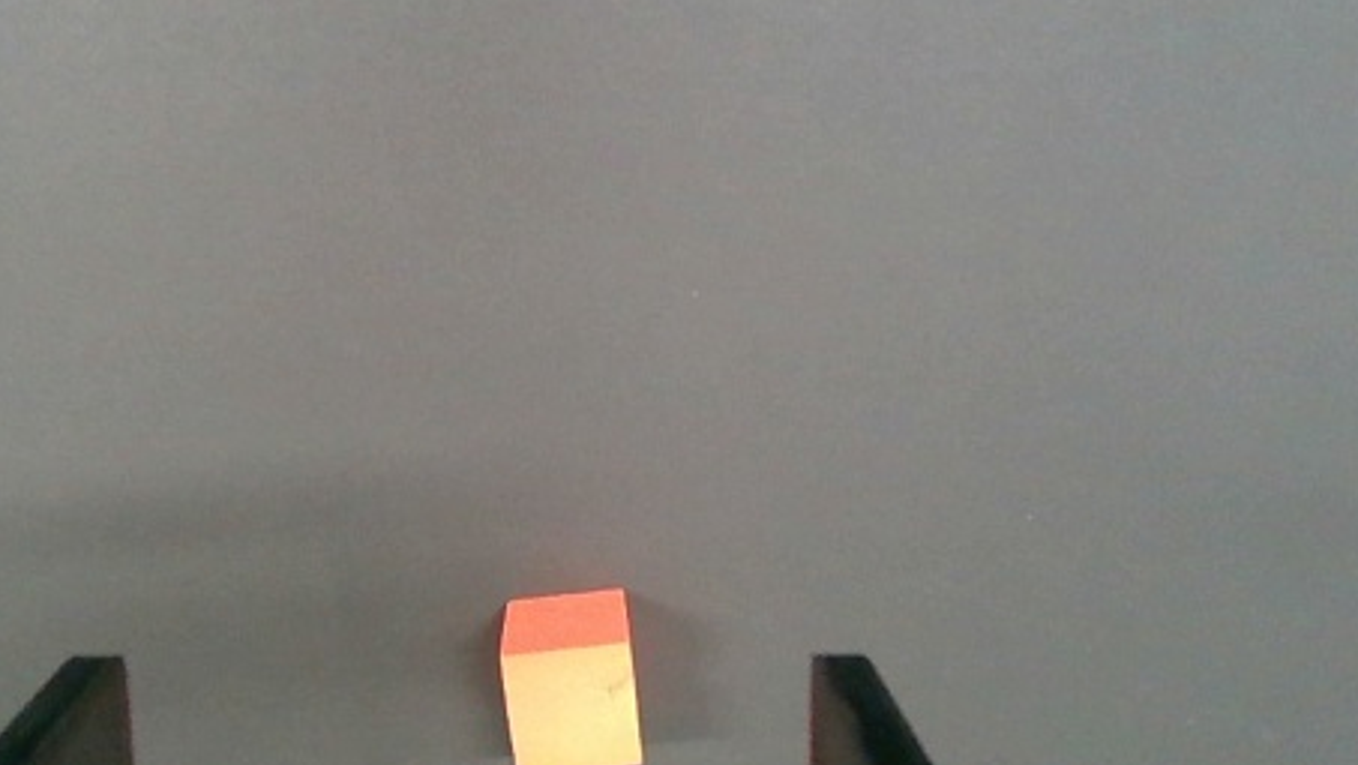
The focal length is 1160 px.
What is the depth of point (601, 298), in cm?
57.2
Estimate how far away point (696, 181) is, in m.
0.561
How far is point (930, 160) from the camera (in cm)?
55.5
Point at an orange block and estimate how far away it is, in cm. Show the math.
Position in the image: (565, 643)
Endpoints: (506, 691), (634, 676)
Span in pixels = √((634 - 506)² + (691 - 676)²) = 129 px
True span ≈ 6.1 cm
Depth = focal length · true span / span in pixels = 1160 · 6.1 / 129 = 54.9 cm
